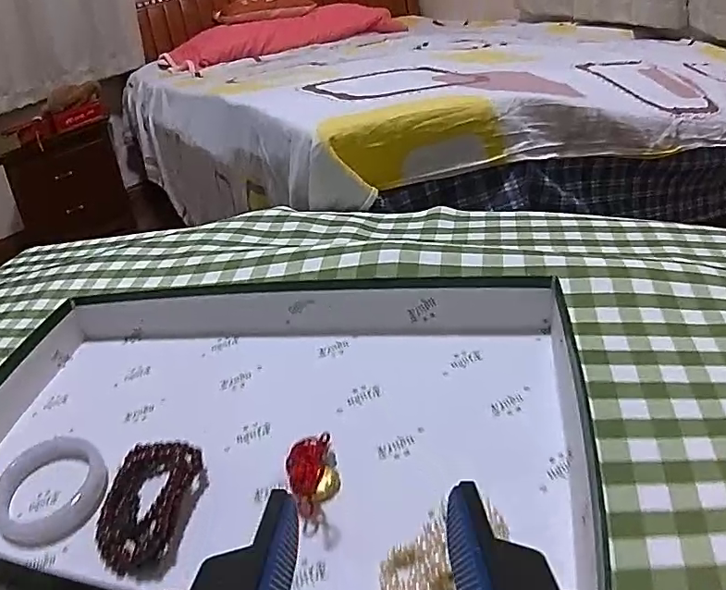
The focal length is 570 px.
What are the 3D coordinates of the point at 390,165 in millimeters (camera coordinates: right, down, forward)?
(29, -138, 589)

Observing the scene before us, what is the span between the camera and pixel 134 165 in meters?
2.333

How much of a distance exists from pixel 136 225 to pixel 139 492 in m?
2.120

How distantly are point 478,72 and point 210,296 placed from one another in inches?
25.64

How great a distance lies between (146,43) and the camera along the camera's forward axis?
7.134 ft

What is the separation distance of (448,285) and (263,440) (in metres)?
0.131

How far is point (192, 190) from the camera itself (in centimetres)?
125.0

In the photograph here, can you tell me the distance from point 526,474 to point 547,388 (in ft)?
0.194

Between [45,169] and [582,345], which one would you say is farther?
[45,169]

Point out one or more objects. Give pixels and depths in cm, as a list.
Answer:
- cream beads (416, 565): 18.4 cm
- red-gold charm (314, 473): 22.6 cm

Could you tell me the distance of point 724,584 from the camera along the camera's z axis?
159 millimetres

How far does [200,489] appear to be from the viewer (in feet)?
0.792

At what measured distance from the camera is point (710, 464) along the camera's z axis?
0.211 m

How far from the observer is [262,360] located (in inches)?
12.82

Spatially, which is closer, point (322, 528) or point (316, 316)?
point (322, 528)

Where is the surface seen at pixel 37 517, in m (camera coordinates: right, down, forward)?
(-0.163, 0.105, 0.232)

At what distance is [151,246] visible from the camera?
519 millimetres
